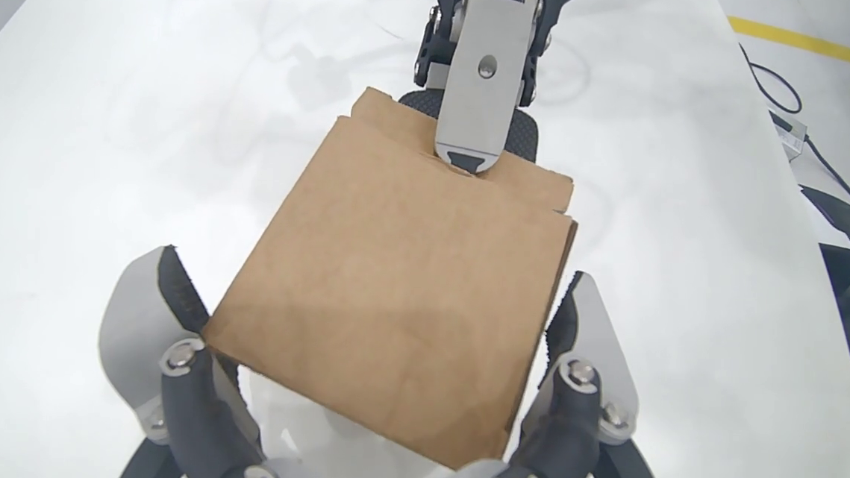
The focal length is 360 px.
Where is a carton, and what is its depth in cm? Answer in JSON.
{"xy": [395, 274], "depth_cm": 10.4}
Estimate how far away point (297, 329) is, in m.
0.097
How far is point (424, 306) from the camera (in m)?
0.101
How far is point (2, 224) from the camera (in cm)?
18.0
